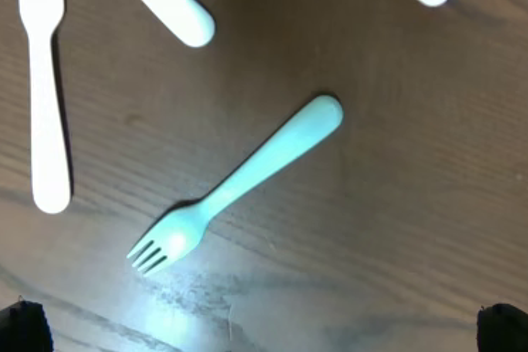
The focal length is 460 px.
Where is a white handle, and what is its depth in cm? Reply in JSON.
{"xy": [315, 121], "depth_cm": 27.8}
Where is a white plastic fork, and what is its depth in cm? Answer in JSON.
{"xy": [171, 240], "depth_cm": 27.5}
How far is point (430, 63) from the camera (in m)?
0.282
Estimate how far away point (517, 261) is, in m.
0.294
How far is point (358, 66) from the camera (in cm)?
28.1
